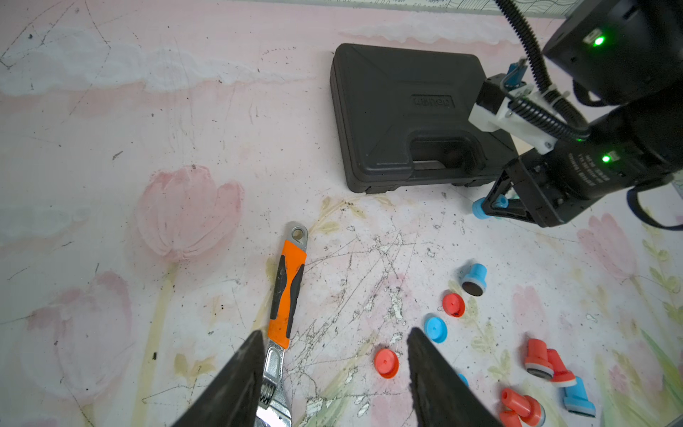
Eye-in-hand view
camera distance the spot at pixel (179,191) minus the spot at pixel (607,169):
9.6cm
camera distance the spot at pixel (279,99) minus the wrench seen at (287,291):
9.2cm
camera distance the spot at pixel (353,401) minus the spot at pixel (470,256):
-8.2cm
